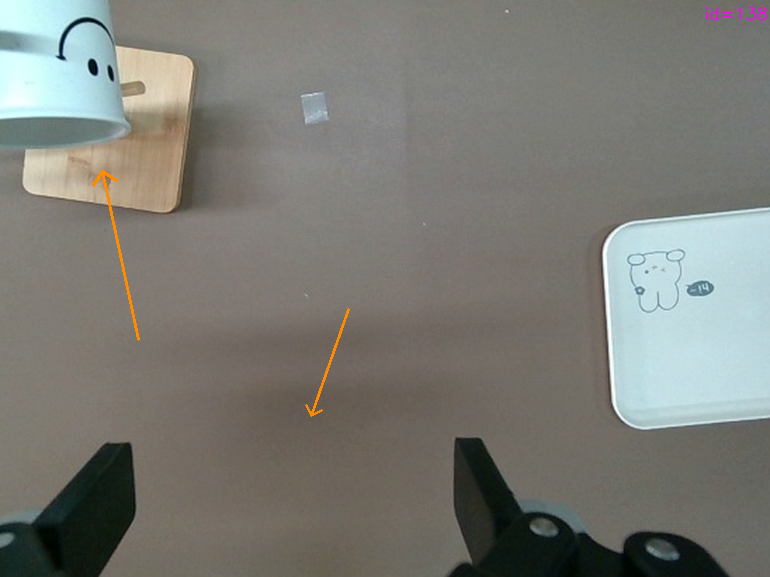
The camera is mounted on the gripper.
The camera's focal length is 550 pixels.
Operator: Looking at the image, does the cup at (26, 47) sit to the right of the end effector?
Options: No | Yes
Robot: No
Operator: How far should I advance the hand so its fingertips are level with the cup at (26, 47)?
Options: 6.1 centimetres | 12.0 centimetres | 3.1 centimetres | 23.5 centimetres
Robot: 12.0 centimetres
